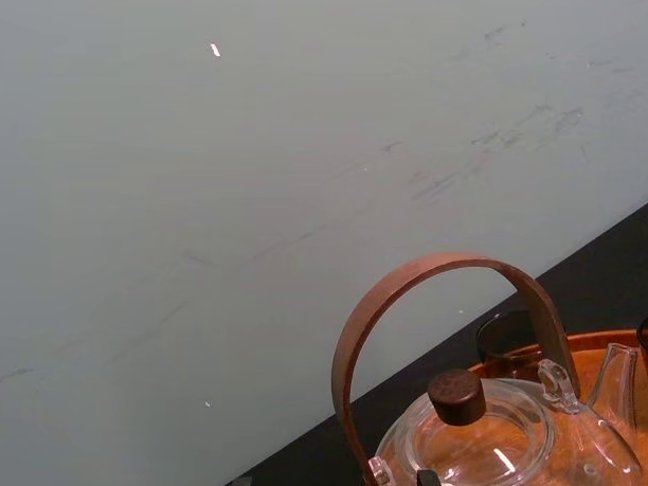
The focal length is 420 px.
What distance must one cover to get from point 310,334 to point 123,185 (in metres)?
0.227

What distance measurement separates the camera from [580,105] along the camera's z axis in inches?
18.66

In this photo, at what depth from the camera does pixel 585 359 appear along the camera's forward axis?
299 millimetres

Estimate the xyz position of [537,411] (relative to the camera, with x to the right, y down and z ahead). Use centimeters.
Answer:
(10.5, 8.3, 20.5)

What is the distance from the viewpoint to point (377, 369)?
18.13 inches

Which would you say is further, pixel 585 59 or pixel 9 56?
pixel 585 59

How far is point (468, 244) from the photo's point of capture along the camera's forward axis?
1.537 feet

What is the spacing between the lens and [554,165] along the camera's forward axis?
480 mm

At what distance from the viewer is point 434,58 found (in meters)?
0.414

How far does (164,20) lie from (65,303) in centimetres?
25.8

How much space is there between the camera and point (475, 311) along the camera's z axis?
1.596 feet

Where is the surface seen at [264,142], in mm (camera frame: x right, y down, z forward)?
(-55, -93, 386)

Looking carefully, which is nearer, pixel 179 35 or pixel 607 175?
pixel 179 35

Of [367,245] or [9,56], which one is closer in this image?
[9,56]

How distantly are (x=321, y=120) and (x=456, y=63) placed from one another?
0.155 m

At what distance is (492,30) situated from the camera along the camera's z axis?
42.4cm

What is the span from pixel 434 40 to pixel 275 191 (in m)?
0.216

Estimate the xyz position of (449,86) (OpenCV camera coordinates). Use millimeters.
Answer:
(128, -160, 424)

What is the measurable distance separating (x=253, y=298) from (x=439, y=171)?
0.232m

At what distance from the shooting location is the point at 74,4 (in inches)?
12.96

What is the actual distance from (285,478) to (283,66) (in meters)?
0.392
